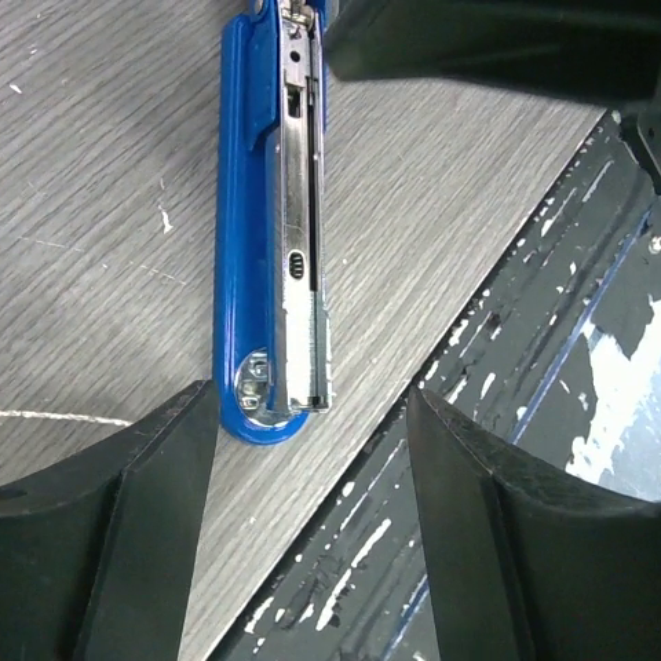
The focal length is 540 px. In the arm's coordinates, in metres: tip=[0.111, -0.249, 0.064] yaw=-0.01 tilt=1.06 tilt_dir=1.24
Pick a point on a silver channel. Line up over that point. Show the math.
Silver channel: pixel (300, 365)
Spot straight below the gripper: (272, 392)
Offset right in the image: about 0.007 m
Offset up in the image: about 0.008 m
Image right, in the arm's axes = (cos(yaw), sin(yaw)) = (cos(-0.01), sin(-0.01)) = (1.000, -0.010)
Image up, in the arm's axes = (-sin(yaw), cos(yaw)) = (0.010, 1.000)
Move = offset right * image right + offset up * image up = 0.007 * (1.000, -0.010) + 0.008 * (0.010, 1.000) = (0.007, 0.008) m
Goal = tip + move = (0.111, -0.249) + (0.007, 0.008) = (0.118, -0.241) m
Distance to move = sqrt(0.007^2 + 0.008^2) = 0.011 m
Lined up before moving (within 0.02 m)? 0.011 < 0.02, so yes
